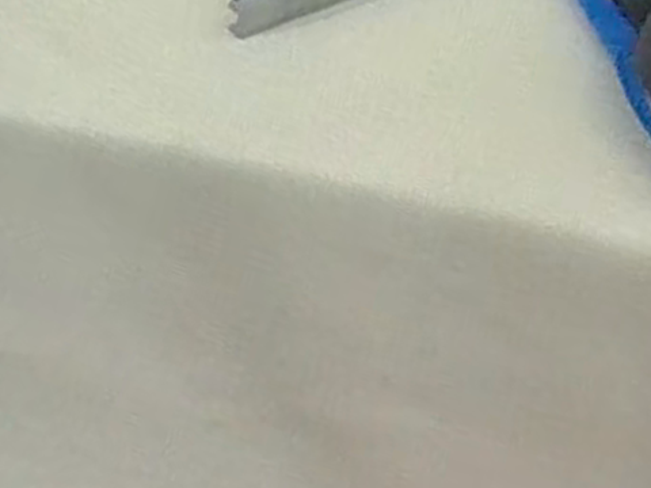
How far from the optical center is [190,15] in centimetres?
43.8

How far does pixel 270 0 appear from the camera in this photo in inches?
16.09

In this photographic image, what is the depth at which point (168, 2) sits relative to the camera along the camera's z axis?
0.440m

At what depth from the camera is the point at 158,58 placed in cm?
42.8

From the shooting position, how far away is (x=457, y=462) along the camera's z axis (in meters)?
0.489

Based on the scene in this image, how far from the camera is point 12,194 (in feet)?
1.410

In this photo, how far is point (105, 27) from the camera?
43.0 centimetres
